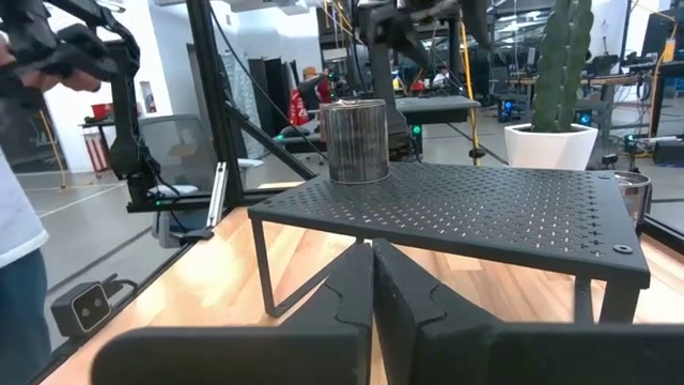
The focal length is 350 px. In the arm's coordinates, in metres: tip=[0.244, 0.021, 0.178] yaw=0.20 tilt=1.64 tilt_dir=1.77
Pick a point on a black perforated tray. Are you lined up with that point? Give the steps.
Black perforated tray: at (535, 218)
Going straight down, the gripper lands: below the picture
Error right in the picture ≈ 0.138 m
Error up in the picture ≈ 0.154 m
Picture right, in the arm's axes = (cos(yaw), sin(yaw)) = (cos(0.20), sin(0.20)) = (0.980, 0.199)
Picture up, in the arm's axes = (-sin(yaw), cos(yaw)) = (-0.199, 0.980)
Move = error right * picture right + error up * picture up = 0.138 * (0.980, 0.199) + 0.154 * (-0.199, 0.980) = (0.105, 0.178) m
Goal = tip + move = (0.244, 0.021) + (0.105, 0.178) = (0.349, 0.199) m
Distance to move = sqrt(0.105^2 + 0.178^2) = 0.207 m
Lined up (within 0.02 m)? 0.207 >= 0.02, so no
